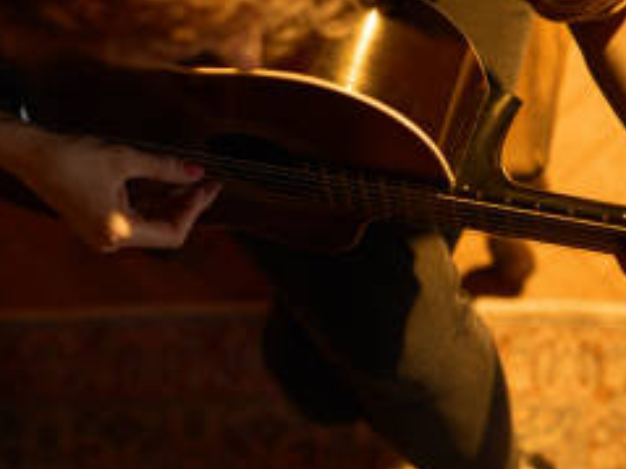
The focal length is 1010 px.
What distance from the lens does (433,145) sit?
3.06 feet

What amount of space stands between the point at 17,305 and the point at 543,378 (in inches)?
30.7

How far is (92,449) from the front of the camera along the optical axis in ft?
4.74

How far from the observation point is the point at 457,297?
3.68 feet

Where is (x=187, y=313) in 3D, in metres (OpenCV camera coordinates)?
(-0.19, 0.12, 1.49)

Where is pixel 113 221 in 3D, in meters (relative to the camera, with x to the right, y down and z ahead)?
(-0.19, -0.01, 0.97)

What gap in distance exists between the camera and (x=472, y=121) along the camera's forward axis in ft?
3.24

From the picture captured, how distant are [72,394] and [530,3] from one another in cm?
84

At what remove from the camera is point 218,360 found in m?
1.48

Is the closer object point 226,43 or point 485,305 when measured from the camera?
point 226,43

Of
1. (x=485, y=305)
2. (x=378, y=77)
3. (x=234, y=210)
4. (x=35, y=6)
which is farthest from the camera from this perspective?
(x=485, y=305)

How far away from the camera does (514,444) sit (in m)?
1.18

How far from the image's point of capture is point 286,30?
0.77 meters

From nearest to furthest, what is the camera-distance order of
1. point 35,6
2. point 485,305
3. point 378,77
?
point 35,6, point 378,77, point 485,305

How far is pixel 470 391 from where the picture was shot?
1108mm

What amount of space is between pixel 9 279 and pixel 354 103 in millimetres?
816

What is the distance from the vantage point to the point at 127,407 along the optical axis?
1.46 metres

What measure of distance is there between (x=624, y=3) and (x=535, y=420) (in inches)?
27.4

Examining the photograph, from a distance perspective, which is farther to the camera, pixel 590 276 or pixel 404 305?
pixel 590 276

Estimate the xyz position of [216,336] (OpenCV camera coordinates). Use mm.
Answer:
(-144, 152, 1488)

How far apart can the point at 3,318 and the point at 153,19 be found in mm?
944

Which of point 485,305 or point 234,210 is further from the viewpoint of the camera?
point 485,305

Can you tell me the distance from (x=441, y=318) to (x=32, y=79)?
1.60 ft
